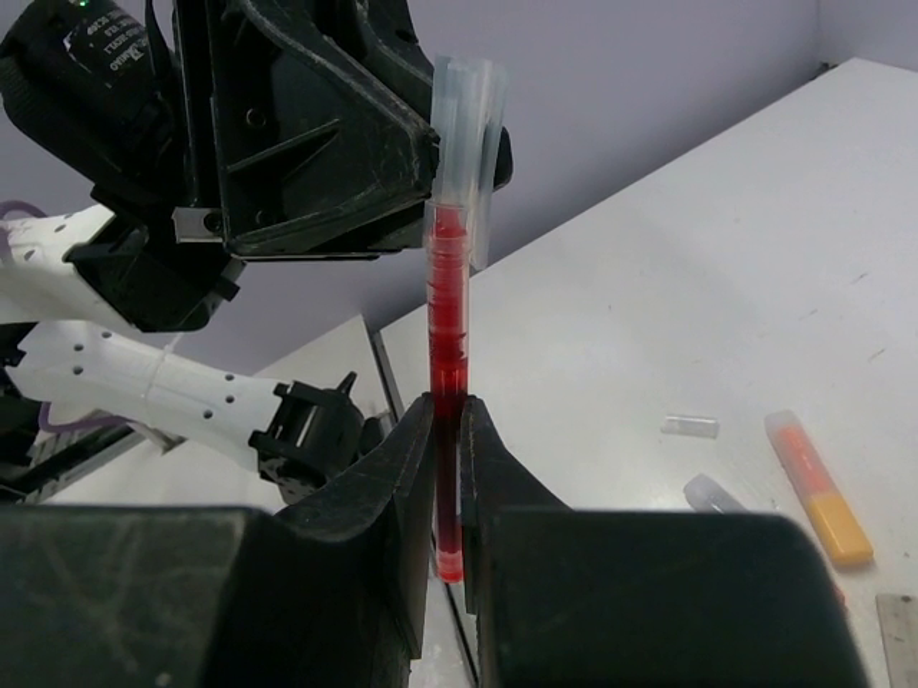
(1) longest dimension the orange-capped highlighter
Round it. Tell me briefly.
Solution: It comes to about 12 cm.
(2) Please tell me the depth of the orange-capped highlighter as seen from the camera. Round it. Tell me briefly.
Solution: Somewhere near 35 cm.
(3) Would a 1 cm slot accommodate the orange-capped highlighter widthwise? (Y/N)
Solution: N
